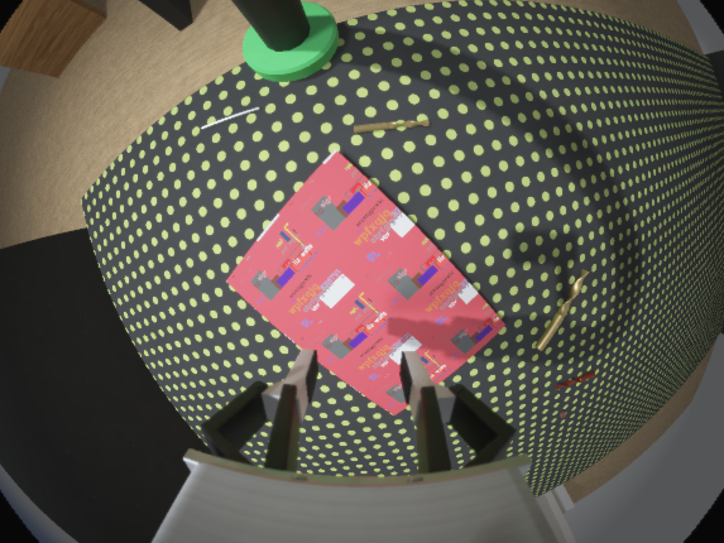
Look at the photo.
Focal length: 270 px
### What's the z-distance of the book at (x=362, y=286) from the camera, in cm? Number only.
23.2

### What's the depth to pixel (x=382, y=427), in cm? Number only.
29.3

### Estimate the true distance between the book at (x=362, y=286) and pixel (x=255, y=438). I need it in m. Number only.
0.286

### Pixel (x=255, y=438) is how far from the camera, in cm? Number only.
31.0

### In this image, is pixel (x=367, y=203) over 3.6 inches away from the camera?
yes

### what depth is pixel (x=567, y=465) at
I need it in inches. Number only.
13.8

